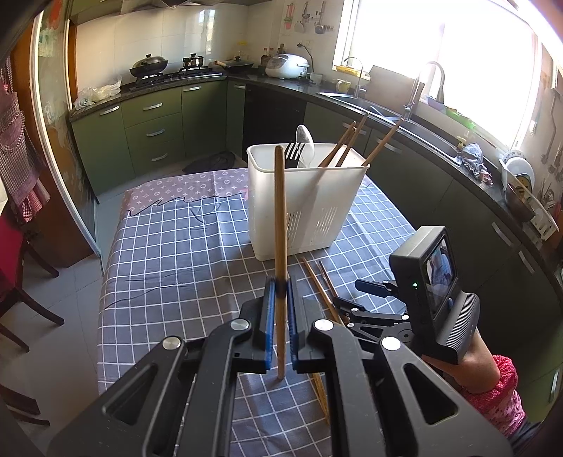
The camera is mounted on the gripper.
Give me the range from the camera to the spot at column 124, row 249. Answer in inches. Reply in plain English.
In camera coordinates, the spot at column 124, row 249 has a depth of 11.8 inches.

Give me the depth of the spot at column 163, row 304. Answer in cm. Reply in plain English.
The camera is separated from the spot at column 163, row 304 by 25.1 centimetres.

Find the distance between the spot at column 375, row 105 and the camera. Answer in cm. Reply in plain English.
In camera coordinates, the spot at column 375, row 105 has a depth of 106.7 centimetres.

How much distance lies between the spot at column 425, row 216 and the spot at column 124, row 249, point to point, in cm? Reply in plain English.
As the crow flies, the spot at column 425, row 216 to the spot at column 124, row 249 is 100.0 centimetres.

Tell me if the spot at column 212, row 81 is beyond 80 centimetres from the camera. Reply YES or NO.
YES

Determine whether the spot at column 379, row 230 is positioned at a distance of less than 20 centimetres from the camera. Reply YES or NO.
NO

